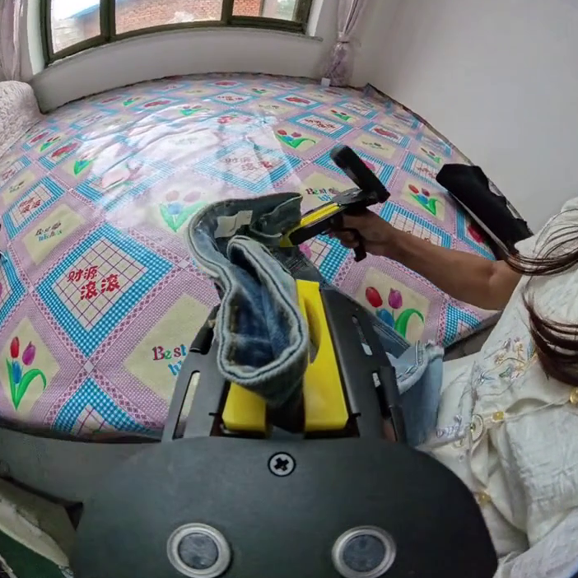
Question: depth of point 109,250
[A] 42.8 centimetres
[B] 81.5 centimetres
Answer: A

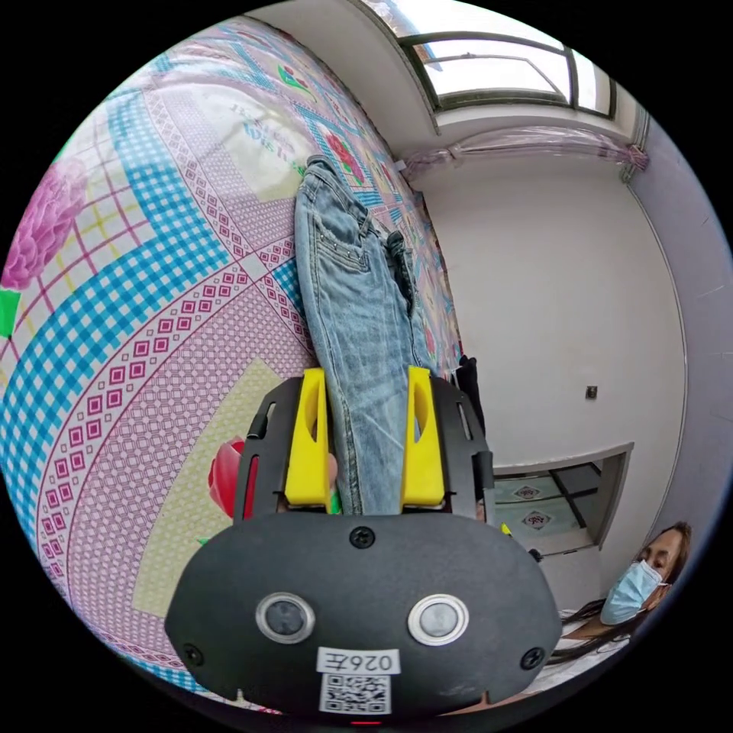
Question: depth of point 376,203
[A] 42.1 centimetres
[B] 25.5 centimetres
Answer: A

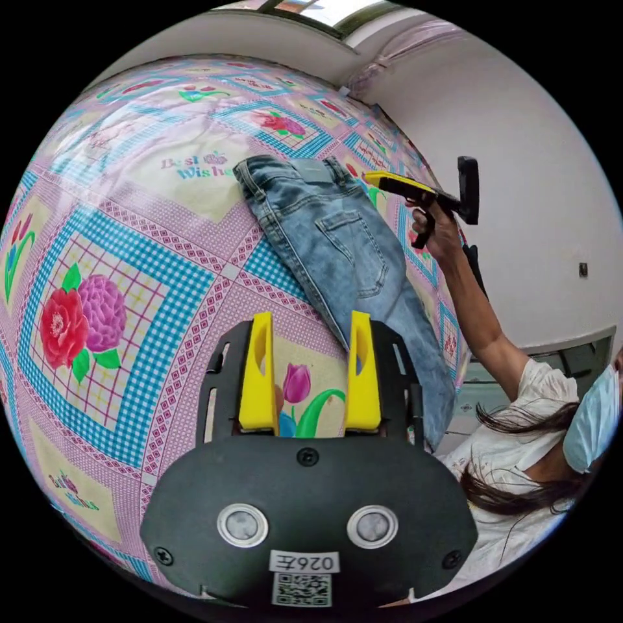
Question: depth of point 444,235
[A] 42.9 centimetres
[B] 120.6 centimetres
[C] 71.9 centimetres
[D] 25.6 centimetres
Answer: D

